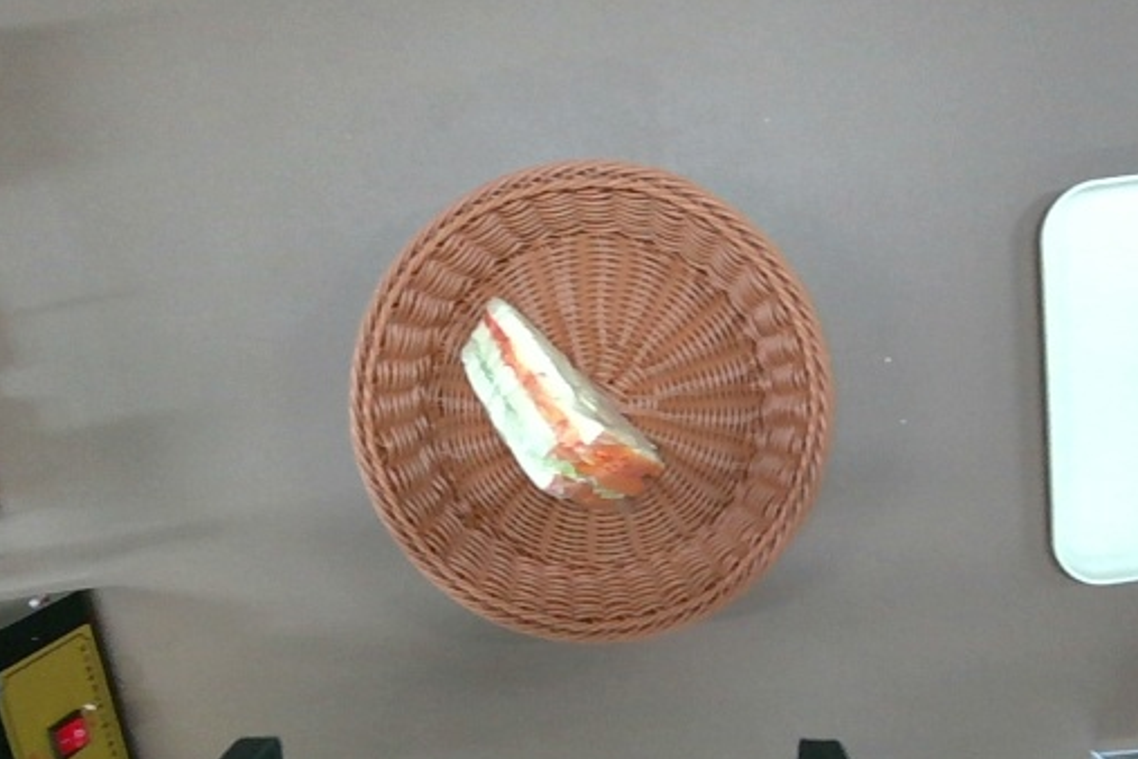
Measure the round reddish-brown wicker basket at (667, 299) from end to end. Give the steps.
Physical span ~ 28.9 cm
Opposite edges: (393, 534), (789, 270)
Span in the image = sqrt((789 - 393)**2 + (534 - 270)**2) = 476 px
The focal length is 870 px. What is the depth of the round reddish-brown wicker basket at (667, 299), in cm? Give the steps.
Distance = focal length * physical span / span in the image = 870 * 28.9 / 476 = 52.8 cm
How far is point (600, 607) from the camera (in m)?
0.560
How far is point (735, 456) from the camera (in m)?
0.569
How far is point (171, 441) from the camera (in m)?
0.596
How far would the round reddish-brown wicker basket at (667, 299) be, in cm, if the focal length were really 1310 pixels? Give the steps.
Distance = focal length * physical span / span in the image = 1310 * 28.9 / 476 = 79.5 cm
